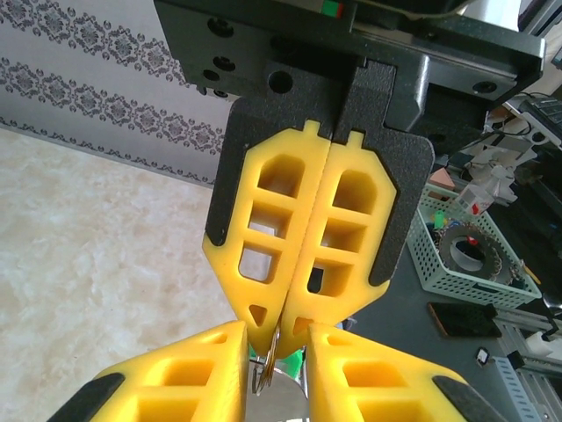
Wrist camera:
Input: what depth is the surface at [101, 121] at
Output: That's 730 mm.
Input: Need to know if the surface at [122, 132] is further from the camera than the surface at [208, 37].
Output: yes
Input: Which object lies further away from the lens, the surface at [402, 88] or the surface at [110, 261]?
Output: Looks like the surface at [110, 261].
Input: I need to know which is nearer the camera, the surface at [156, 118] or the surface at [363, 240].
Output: The surface at [363, 240] is closest.
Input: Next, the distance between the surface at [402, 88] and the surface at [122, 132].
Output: roughly 766 mm
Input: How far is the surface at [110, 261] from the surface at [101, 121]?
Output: Looks like 349 mm.
